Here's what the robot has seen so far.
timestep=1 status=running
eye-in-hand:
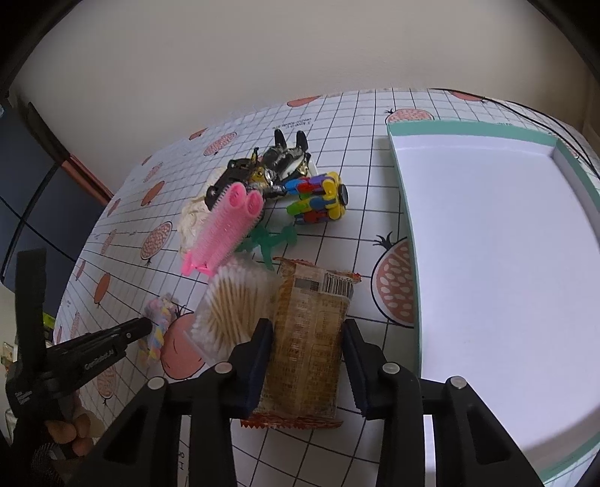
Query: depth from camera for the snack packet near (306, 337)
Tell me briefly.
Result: Maybe 110 mm.
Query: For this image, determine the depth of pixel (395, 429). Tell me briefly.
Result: 48 mm, roughly.
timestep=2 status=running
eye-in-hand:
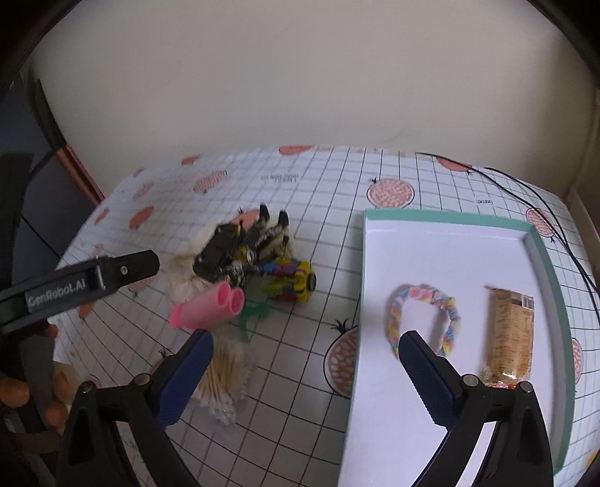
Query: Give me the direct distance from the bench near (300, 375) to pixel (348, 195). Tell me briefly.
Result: Estimated: 225 mm.
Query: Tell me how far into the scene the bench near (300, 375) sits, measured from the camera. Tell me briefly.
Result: That's 179 mm.
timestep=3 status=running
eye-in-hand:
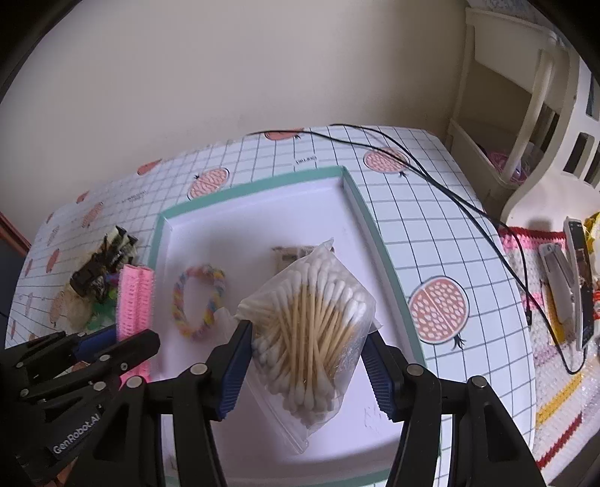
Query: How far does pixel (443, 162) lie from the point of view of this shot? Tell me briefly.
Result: Looks like 279 mm.
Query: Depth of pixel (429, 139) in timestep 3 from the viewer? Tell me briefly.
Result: About 312 mm from the camera.
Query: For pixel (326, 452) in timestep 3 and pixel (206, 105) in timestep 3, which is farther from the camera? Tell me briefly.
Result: Pixel (206, 105) in timestep 3, I'd say.
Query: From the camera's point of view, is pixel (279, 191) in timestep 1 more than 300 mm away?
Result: Nope
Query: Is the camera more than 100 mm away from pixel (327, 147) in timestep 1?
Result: Yep
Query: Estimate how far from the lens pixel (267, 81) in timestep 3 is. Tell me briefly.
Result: Approximately 322 mm.
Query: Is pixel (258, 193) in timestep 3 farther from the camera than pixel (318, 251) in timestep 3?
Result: Yep
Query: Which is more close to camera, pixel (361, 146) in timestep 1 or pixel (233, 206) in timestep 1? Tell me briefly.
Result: Pixel (233, 206) in timestep 1 is nearer.
